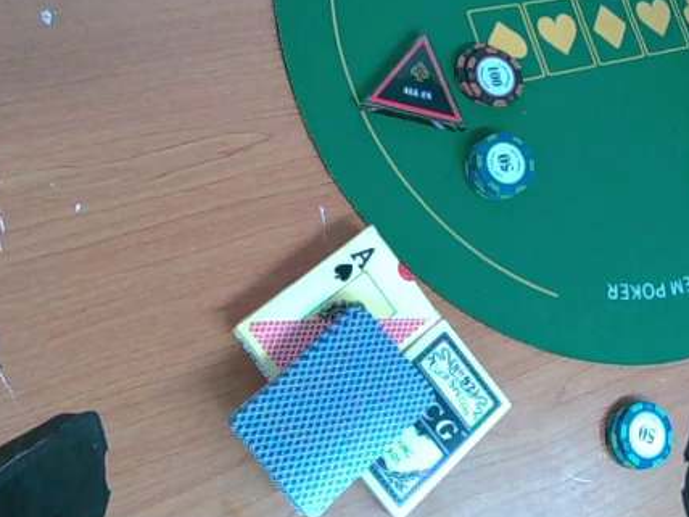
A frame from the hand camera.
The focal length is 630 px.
**Question:** How much does the wrist need to advance for the fingertips to be even with the red-edged triangle marker located at 414,92?
A: 6.3 in
B: 24.0 in
C: 12.3 in
D: 3.2 in
**Answer:** C: 12.3 in

**Question:** How far does the TCP still need to travel forward to reach the level of the blue-backed card deck located at 345,400?
A: 11.0 in
B: 4.2 in
C: 6.8 in
**Answer:** C: 6.8 in

**Question:** Give the horizontal offset in the image from the fingertips to the red-edged triangle marker located at 414,92.
**Answer:** Right 0.4 in

**Question:** Horizontally speaking, is the blue-backed card deck located at 345,400 right of the tool tip?
A: No
B: Yes
**Answer:** A: No

